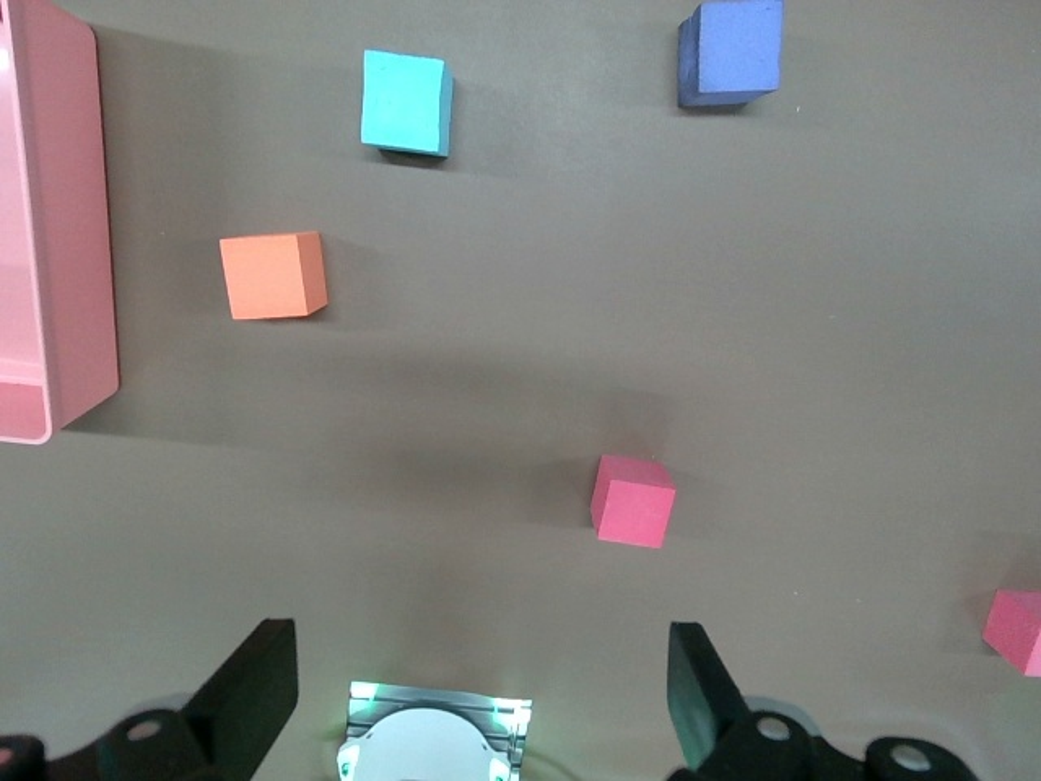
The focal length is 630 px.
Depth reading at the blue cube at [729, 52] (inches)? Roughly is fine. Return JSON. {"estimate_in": 18}
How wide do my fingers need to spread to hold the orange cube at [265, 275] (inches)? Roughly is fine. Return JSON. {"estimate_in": 3}
